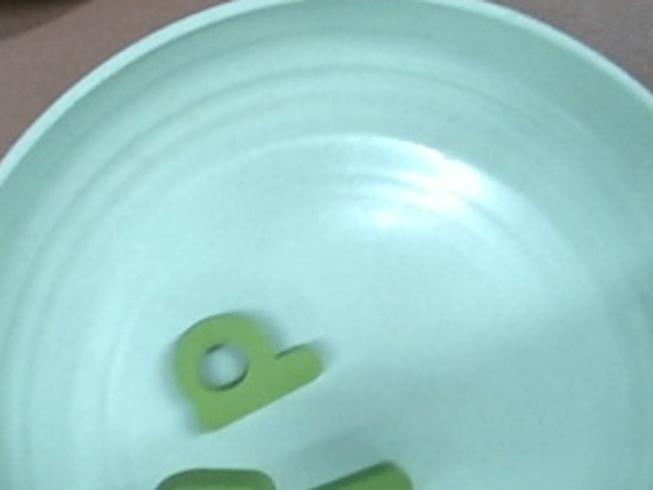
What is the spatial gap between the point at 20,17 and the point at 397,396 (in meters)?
0.13

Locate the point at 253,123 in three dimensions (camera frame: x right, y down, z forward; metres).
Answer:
(-0.018, -0.029, 0.217)

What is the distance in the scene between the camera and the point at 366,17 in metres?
0.21

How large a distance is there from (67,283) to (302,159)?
63 millimetres

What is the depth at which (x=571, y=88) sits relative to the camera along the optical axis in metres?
0.21

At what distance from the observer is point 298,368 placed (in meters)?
0.22

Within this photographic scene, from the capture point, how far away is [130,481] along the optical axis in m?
0.21

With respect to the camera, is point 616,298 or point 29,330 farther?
point 616,298

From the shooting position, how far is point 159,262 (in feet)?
0.71

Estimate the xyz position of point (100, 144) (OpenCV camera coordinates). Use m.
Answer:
(-0.051, -0.023, 0.204)

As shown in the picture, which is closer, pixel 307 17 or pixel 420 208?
pixel 307 17

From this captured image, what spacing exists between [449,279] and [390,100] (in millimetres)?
46

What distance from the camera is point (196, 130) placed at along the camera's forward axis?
0.700 ft

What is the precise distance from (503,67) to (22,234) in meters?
0.12

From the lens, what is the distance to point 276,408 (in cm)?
22.0

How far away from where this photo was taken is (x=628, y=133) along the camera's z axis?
215 millimetres

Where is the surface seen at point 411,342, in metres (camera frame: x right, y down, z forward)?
(0.020, 0.024, 0.225)

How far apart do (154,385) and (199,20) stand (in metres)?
0.09

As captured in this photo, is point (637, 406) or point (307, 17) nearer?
point (307, 17)

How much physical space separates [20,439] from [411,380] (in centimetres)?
9.4

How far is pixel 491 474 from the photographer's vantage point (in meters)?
0.23
